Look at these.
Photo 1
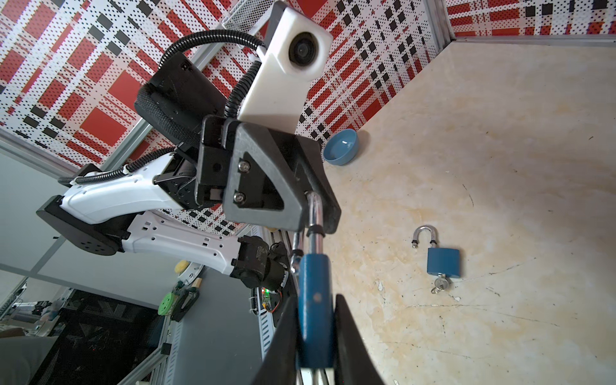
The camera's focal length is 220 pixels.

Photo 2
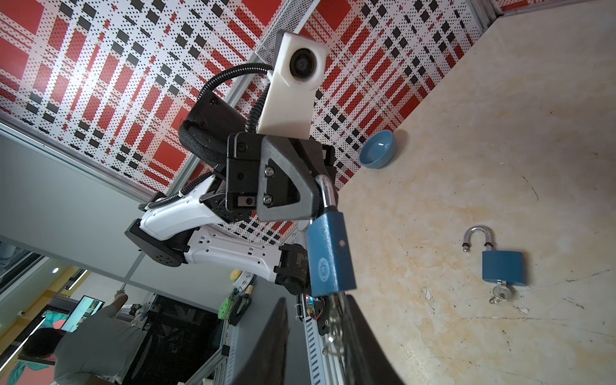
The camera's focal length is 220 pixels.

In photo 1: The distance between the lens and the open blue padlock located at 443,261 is 33.9cm.
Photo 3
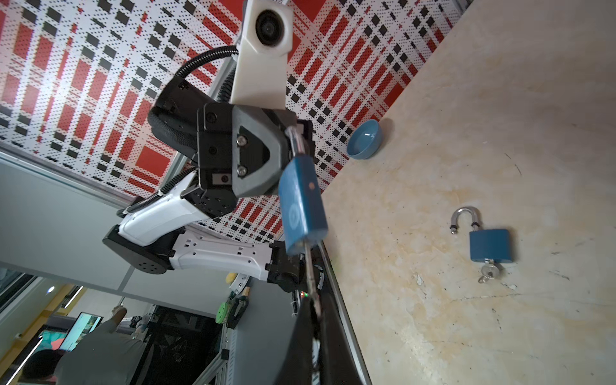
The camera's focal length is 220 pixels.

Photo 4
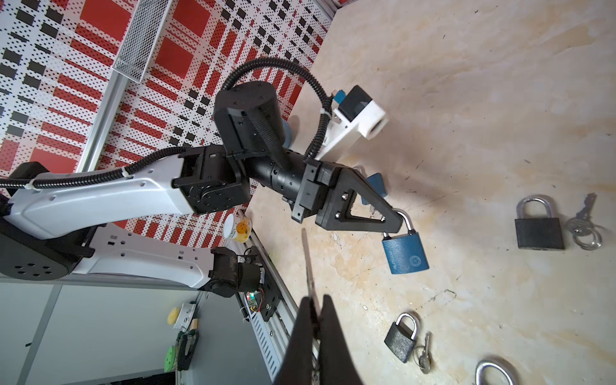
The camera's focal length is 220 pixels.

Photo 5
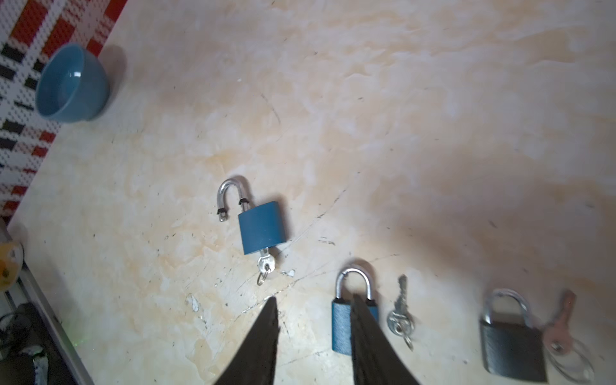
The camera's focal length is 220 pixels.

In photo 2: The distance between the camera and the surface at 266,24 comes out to 55.2cm.
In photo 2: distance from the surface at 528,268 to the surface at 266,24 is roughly 68.8cm
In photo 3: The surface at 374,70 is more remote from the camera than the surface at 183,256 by 23.4cm.
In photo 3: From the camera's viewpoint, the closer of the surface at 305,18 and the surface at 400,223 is the surface at 400,223.
